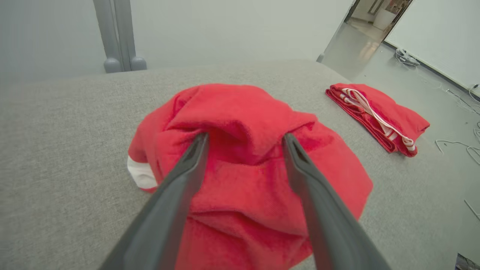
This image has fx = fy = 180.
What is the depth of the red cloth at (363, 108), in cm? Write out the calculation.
Actual size ≈ 18.4 cm
Endpoints: (329, 88), (415, 140)
Size in pixels = sqrt((415 - 329)^2 + (140 - 88)^2) = 100 px
Distance = focal length * actual size / size in pixels = 180 * 18.4 / 100 = 33.1 cm
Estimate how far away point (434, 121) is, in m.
1.60
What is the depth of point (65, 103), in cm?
20.4
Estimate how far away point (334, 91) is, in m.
0.37
